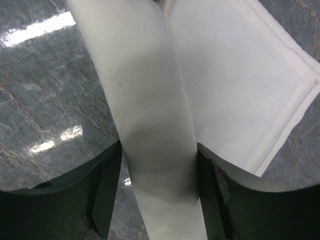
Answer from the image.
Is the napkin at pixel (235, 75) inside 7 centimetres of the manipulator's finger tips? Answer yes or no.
No.
